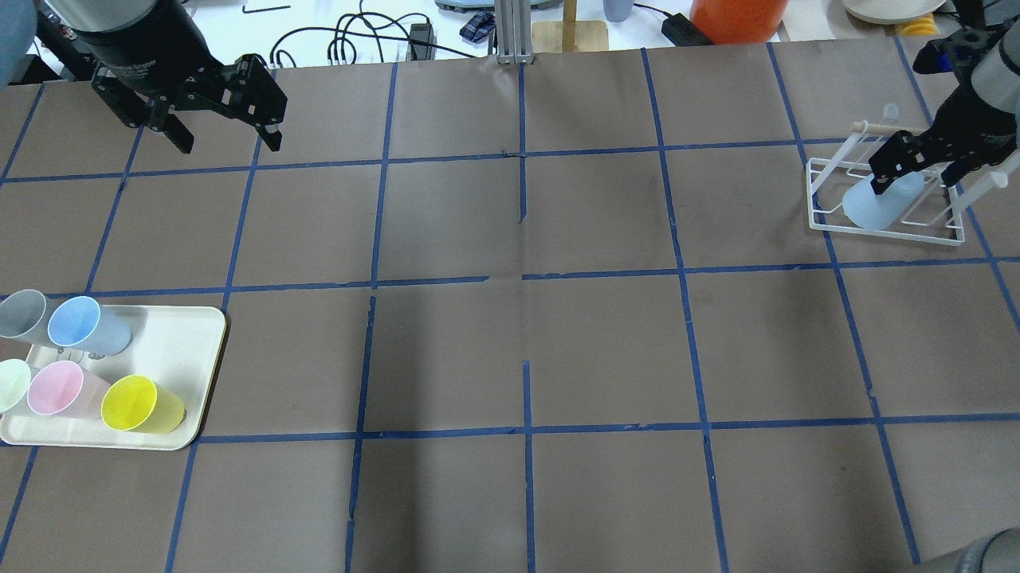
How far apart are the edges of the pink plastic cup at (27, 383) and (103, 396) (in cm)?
9.8
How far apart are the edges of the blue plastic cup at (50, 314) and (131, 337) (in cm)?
10.6
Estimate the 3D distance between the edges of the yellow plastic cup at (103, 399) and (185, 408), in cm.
10.0
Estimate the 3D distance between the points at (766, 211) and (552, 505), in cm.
57.4
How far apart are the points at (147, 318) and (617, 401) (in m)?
0.744
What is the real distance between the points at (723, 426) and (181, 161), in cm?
102.7
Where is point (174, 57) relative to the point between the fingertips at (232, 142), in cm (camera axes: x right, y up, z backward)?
2.2, 3.2, 13.2
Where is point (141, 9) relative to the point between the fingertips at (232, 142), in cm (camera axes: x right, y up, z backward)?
2.1, 5.1, 17.0
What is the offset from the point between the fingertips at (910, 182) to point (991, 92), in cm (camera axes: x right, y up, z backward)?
-4.7, 5.5, 17.6
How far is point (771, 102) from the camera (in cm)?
99.6
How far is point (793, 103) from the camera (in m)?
0.993
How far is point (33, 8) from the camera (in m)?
0.295
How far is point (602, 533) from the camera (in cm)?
72.2
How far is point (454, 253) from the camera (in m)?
0.907
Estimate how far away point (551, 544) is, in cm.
71.9
